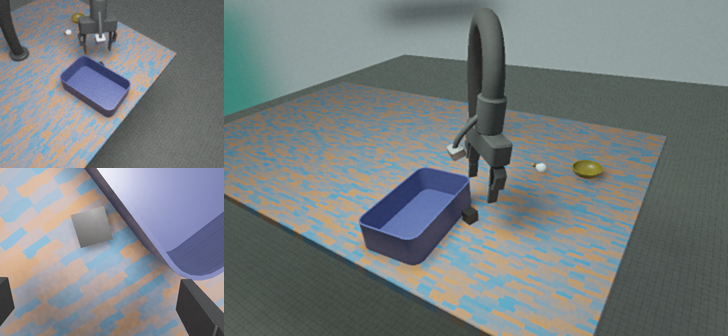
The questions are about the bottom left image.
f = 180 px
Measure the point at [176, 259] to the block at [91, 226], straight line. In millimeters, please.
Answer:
84
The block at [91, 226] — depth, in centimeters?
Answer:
15.6
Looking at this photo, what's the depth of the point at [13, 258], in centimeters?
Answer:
18.8
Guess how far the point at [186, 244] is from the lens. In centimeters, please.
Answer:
18.5
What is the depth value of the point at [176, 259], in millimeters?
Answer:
164
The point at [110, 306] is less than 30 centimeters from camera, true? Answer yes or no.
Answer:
Yes.
